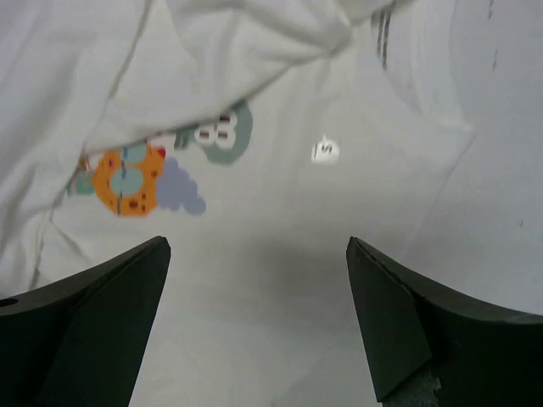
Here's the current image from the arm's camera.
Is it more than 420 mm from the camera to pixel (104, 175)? No
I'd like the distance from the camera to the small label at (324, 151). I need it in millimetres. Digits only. 242
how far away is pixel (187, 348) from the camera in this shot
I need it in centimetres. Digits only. 29.0
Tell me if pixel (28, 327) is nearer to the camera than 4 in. Yes
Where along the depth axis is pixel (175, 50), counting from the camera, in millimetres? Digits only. 254
